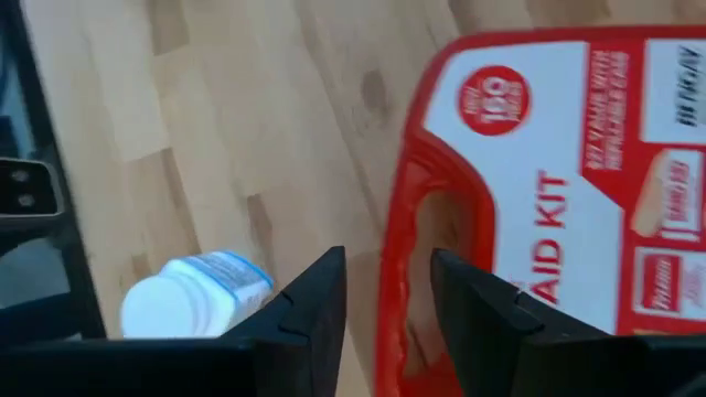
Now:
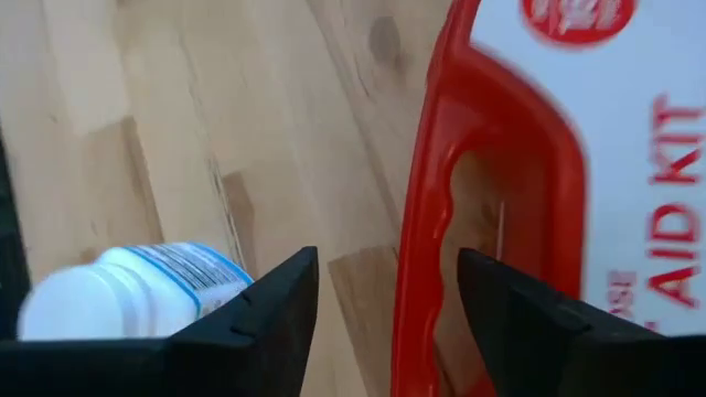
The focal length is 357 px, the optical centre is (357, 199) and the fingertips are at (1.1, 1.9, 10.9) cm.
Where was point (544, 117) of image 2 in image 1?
[471, 179]
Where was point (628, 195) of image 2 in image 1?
[520, 231]
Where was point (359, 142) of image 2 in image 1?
[352, 170]
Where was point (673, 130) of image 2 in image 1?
[548, 192]
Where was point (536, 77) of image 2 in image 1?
[466, 154]
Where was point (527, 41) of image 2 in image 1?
[461, 129]
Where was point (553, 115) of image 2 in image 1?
[477, 179]
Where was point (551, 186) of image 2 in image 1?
[476, 224]
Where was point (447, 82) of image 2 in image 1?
[411, 151]
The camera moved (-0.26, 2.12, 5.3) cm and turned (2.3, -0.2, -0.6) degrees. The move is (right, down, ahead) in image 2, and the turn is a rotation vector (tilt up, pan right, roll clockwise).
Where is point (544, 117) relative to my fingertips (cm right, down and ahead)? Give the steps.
Match in image 1: (471, 179)
Lens distortion: small
Without the rotation = (471, 179) rotated by (-2.3, 0.2, 0.6) degrees = (472, 195)
Parallax in y = 195 - 117 = 78 px
Pixels from centre = 195 - 199 = -4 px
Depth = (focal length * move down - pixels from centre * move ahead) / parallax = (357 * 2.12 - (-4) * 5.3) / 78 = (756.84 - (-21.2)) / 78 = 778.04 / 78 = 10.0 cm
Right of the camera = (x - centre x) * depth / focal length = (544 - 357) * 10.0 / 357 = 5.2 cm
Down from the camera = (y - centre y) * depth / focal length = (117 - 199) * 10.0 / 357 = -2.3 cm
From the fingertips = (right, down, depth) - fingertips = (5.2, -2.3, 10.0) - (1.1, 1.9, 10.9) = (4.1, -4.2, -0.9) cm
Between the fingers? no
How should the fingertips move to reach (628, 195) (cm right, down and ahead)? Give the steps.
Match in image 1: (520, 231)
Lens distortion: small
Without the rotation = (520, 231) rotated by (-2.3, 0.2, 0.6) degrees = (522, 247)
Parallax in x = 522 - 628 = -106 px
Pixels from centre = 522 - 357 = 165 px
Depth = (focal length * move right - pixels from centre * move ahead) / parallax = (357 * (-0.26) - 165 * 5.3) / (-106) = (-92.82 - 874.5) / (-106) = -967.32 / (-106) = 9.1 cm
Right of the camera = (x - centre x) * depth / focal length = (628 - 357) * 9.1 / 357 = 6.9 cm
Down from the camera = (y - centre y) * depth / focal length = (195 - 199) * 9.1 / 357 = -0.1 cm
From the fingertips = (right, down, depth) - fingertips = (6.9, -0.1, 9.1) - (1.1, 1.9, 10.9) = (5.8, -2.0, -1.8) cm
Between the fingers? no
